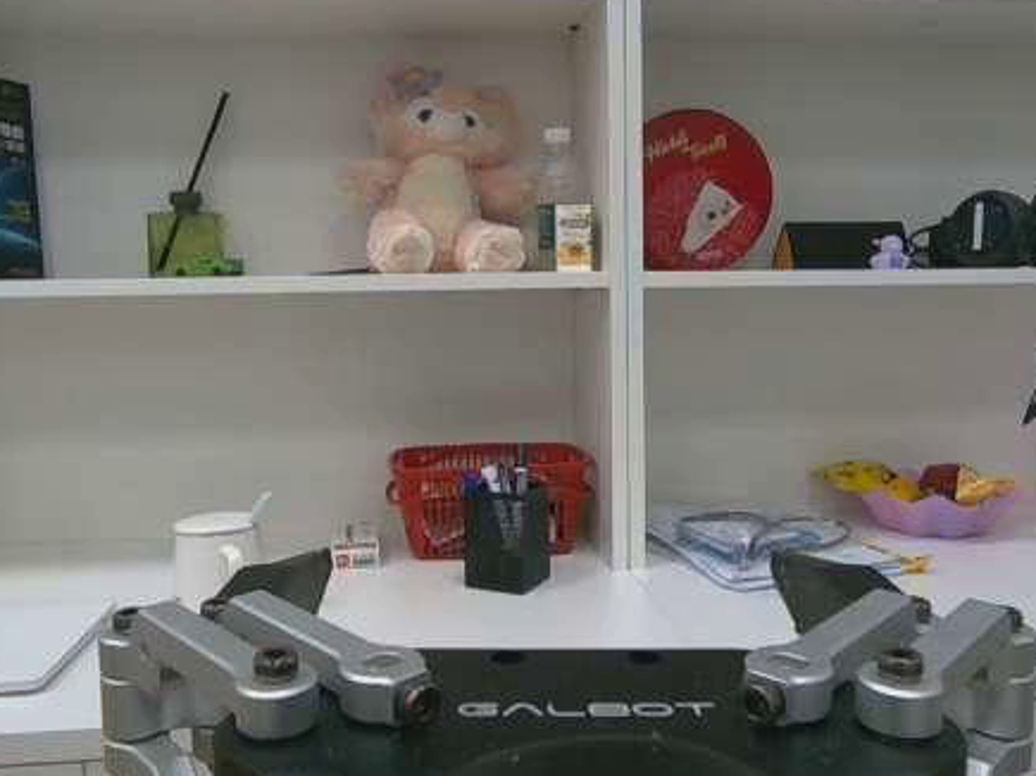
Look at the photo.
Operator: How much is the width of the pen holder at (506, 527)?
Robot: Around 8.5 centimeters.
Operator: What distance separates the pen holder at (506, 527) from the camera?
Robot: Around 97.7 centimeters.
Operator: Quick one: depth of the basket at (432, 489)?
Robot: Around 107.5 centimeters.
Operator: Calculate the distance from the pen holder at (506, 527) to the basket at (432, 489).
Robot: Around 13.2 centimeters.
